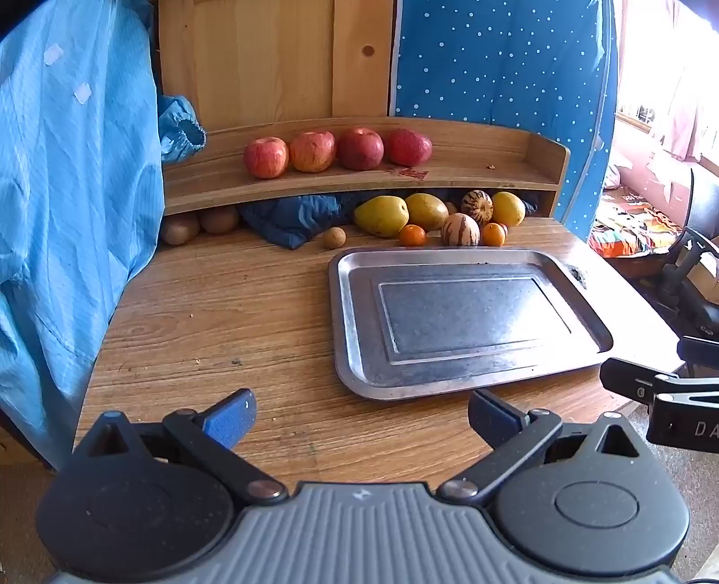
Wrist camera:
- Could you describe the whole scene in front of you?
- My gripper is pointed at a wooden table that holds a shallow, empty metal tray, with yellow, orange, brown and striped fruits gathered behind it and four red ones on a curved wooden shelf. Blue fabric hangs on the left and a dotted blue curtain hangs at the back. On the right, a chair and a bright window can be seen.
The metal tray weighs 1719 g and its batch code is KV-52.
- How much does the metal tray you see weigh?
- 1719 g
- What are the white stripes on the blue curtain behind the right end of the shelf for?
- That curtain has white dots scattered over it, not white stripes.
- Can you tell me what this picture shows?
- It shows a wooden table with an empty metal tray on it, various fruits behind the tray, and a row of red fruits on a low wooden shelf.
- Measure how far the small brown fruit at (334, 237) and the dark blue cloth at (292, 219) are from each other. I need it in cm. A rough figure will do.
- 6 cm.
